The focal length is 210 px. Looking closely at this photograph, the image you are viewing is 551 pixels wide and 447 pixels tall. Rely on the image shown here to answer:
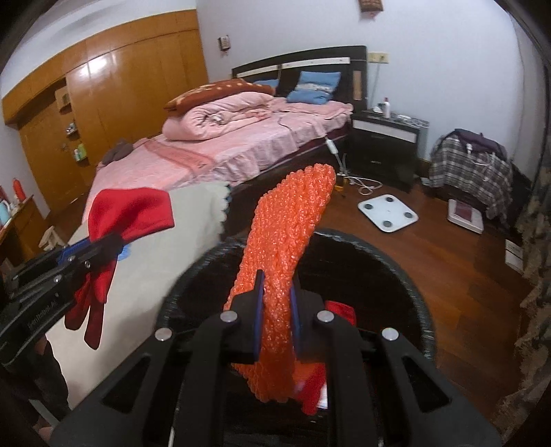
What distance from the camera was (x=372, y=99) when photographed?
134.1cm

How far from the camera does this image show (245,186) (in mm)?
1061

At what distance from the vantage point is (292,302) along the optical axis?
0.091m

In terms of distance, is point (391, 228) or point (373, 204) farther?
point (373, 204)

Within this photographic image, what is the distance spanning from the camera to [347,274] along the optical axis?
12.02 inches

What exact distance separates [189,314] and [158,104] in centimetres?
347.1

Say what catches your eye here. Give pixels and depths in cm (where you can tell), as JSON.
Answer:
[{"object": "pink bed", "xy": [240, 150], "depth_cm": 98.8}, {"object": "dark nightstand", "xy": [388, 144], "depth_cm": 114.1}, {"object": "plaid bag", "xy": [471, 168]}, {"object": "orange foam net", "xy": [286, 240]}, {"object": "white scale", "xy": [387, 213], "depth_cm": 107.8}, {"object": "black trash bin", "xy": [403, 277], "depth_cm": 23.4}]

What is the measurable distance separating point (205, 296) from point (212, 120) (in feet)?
3.853

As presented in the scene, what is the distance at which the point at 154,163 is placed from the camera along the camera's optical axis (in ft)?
3.365

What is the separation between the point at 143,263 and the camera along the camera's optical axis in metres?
0.344

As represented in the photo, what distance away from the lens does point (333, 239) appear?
0.299 m

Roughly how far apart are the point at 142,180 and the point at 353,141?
4.392 feet

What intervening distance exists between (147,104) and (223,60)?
1.326m

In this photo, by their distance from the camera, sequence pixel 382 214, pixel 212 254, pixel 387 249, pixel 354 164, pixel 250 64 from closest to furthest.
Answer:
pixel 212 254
pixel 387 249
pixel 382 214
pixel 354 164
pixel 250 64

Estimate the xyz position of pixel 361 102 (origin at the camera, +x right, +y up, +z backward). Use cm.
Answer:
(67.5, 98.1, -137.7)

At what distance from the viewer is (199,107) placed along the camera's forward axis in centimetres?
104.9

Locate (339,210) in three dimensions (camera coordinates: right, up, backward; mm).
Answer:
(366, 87, -1189)

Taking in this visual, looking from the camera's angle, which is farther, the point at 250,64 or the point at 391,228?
the point at 250,64
